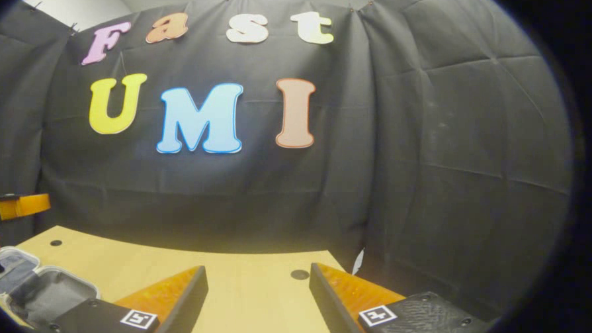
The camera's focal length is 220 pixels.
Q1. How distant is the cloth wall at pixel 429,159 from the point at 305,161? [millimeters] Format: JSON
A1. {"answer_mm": 410}

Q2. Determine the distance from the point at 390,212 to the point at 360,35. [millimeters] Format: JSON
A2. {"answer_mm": 817}

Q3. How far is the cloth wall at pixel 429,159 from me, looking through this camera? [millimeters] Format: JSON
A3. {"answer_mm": 535}

